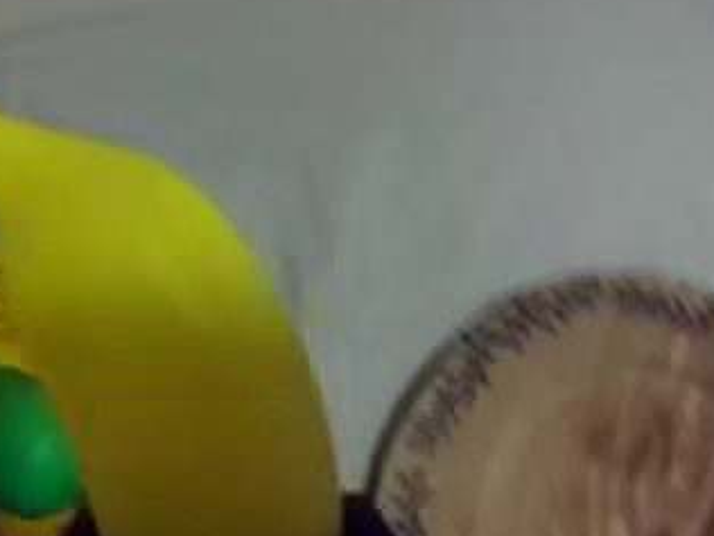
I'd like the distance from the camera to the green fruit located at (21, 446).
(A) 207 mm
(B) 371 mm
B
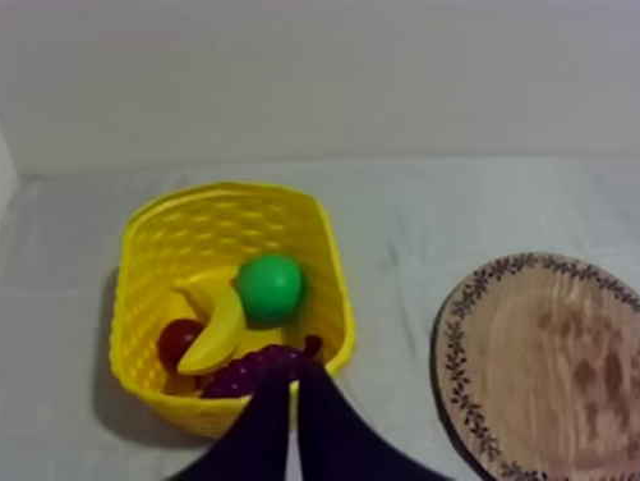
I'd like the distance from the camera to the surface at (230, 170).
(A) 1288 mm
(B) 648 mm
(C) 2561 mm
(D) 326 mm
B
